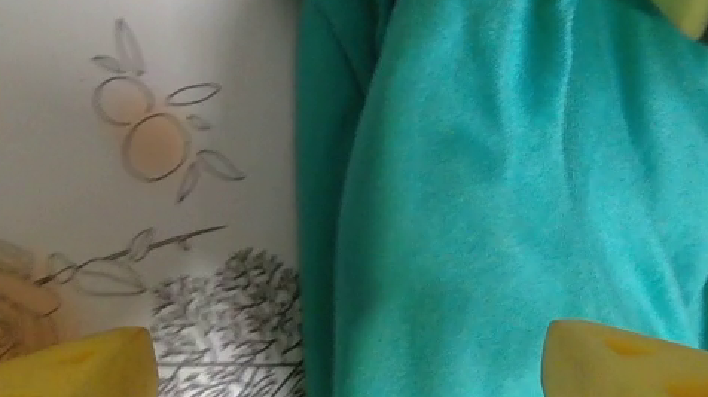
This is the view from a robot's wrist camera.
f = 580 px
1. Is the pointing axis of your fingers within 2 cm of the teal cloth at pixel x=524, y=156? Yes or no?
No.
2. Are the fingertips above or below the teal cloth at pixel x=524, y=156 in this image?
The fingertips appear below the teal cloth at pixel x=524, y=156 in the image.
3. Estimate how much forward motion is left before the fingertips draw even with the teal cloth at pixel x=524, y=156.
It's 3.1 cm.
